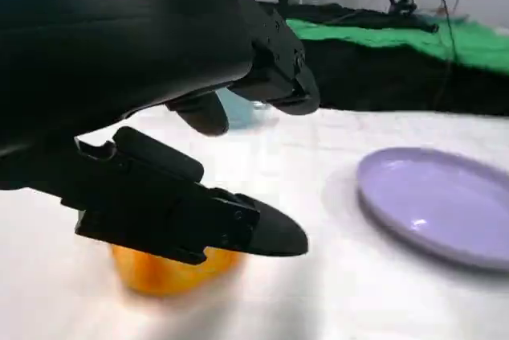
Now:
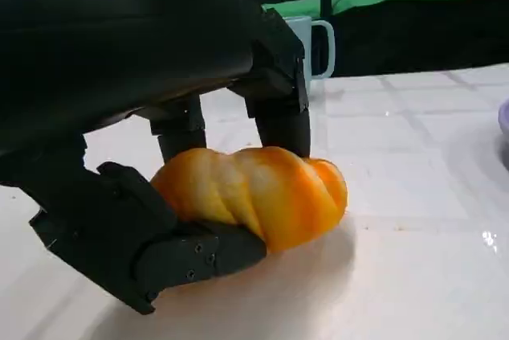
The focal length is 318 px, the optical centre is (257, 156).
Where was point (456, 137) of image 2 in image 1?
[337, 174]
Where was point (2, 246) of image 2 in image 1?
[18, 220]
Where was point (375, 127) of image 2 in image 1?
[289, 157]
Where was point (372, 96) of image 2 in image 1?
[296, 126]
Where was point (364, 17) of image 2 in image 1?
[309, 50]
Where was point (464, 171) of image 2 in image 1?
[330, 200]
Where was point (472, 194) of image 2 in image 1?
[327, 216]
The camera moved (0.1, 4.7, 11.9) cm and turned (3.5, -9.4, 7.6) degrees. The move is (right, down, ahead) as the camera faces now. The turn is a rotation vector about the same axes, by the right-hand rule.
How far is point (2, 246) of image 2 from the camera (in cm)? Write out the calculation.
Same point in image 1: (18, 220)
Lens distortion: too large to triangulate
Estimated depth ≈ 20.1 cm
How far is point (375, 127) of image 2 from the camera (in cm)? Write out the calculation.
Same point in image 1: (289, 157)
Lens distortion: small
Corrected for the turn = (289, 157) rotated by (-3.5, 9.4, -7.6) degrees = (344, 169)
Disparity in y = 169 - 127 = 42 px
Pixels from centre = 169 - 156 = 13 px
Depth = (focal length * move down - pixels from centre * move ahead) / disparity = (318 * 4.7 - 13 * 11.9) / 42 = (1494.6 - 154.7) / 42 = 1339.9 / 42 = 31.9 cm
